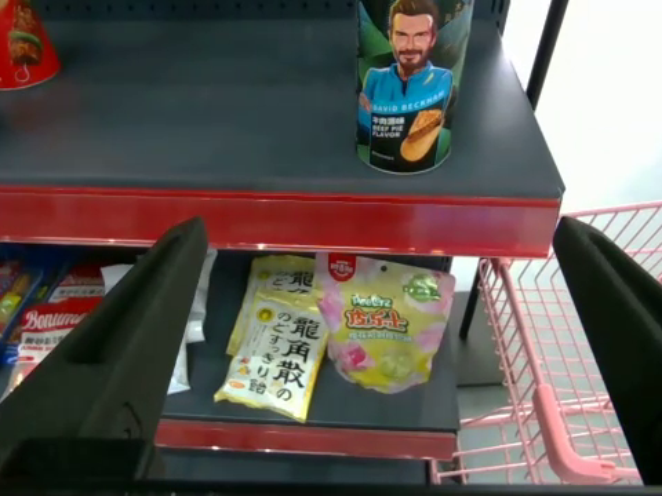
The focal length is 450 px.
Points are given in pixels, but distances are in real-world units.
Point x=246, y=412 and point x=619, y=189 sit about 1.81 m from each other.
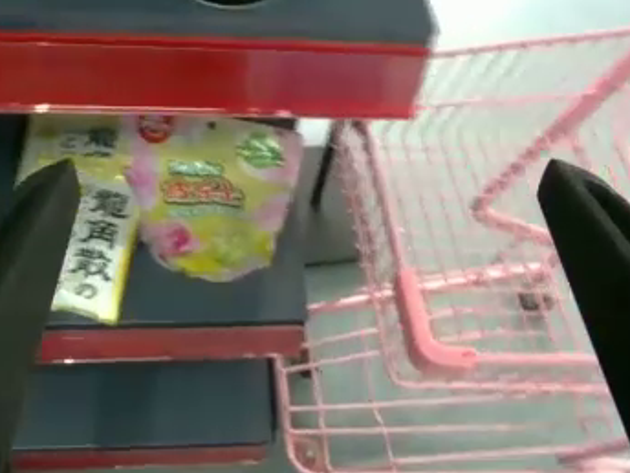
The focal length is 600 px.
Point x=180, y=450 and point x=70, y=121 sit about 0.56 m from each other.
